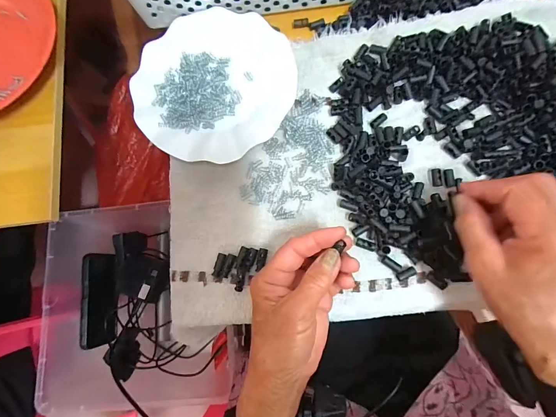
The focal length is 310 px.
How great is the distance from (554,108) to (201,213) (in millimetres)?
368

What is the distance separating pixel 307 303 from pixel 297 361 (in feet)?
0.147

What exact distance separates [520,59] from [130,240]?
644mm

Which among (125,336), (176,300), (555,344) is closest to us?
(555,344)

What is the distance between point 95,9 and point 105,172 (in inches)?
15.39

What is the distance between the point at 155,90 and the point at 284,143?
0.534ft

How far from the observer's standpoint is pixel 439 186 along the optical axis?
12.54 inches

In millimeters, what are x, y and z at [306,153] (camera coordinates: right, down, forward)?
(30, -61, 335)

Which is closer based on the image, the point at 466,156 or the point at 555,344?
the point at 555,344

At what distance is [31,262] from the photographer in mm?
507

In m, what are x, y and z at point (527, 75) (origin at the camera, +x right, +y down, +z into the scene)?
(0.249, -0.133, 0.309)

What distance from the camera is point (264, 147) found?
1.112 ft

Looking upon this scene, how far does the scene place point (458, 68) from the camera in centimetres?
32.8

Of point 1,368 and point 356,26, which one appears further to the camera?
point 1,368

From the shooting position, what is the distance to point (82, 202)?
894 mm

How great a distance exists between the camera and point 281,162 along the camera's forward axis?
0.336 m

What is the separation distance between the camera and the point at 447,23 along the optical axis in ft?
1.099

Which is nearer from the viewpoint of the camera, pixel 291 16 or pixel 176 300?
pixel 176 300

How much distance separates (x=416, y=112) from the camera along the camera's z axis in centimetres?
33.8

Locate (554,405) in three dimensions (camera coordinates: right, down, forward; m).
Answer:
(0.193, 0.138, 0.221)

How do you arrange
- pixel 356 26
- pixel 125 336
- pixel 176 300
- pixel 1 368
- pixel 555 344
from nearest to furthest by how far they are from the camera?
pixel 555 344
pixel 176 300
pixel 356 26
pixel 1 368
pixel 125 336

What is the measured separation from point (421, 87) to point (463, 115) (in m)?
0.053

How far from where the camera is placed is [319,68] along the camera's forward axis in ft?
1.181
